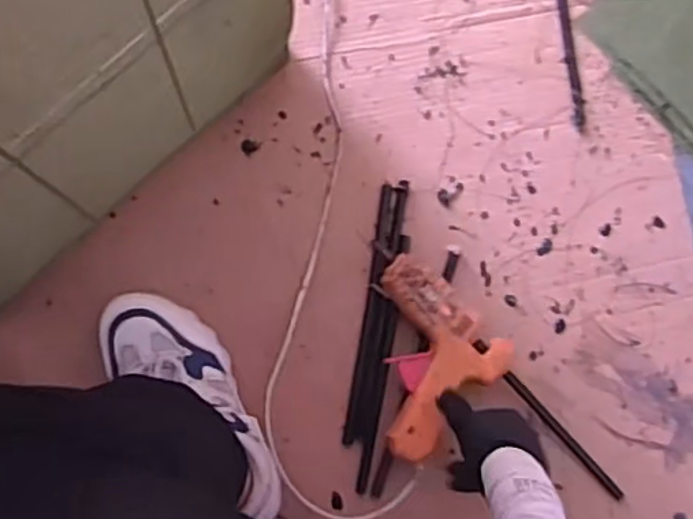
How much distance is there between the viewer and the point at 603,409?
2.763ft

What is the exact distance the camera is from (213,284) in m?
0.813

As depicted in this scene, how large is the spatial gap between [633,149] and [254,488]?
1.745ft

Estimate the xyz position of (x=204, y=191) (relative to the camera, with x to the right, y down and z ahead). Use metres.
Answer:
(-0.139, -0.065, 0.817)

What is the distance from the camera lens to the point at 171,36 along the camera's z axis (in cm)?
56.5

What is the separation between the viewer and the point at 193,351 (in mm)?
754

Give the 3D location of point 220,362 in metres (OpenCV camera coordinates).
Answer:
(-0.119, 0.101, 0.778)

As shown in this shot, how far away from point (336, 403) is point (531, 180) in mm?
311

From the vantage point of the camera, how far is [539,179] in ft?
2.797

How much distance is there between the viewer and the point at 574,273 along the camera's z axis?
85.1 centimetres

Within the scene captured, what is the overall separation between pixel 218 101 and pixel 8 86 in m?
0.360

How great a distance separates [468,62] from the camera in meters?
0.860

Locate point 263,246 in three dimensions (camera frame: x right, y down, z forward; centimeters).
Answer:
(-8.2, -1.1, 82.0)

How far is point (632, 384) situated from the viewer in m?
0.850

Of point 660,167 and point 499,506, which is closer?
point 499,506

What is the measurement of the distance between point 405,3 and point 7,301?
49.5 centimetres

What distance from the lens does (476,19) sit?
0.864m

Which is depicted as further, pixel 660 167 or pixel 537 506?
pixel 660 167

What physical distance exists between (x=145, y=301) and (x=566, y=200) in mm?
445

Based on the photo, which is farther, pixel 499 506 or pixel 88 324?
pixel 88 324

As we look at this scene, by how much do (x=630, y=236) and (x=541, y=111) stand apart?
0.543ft
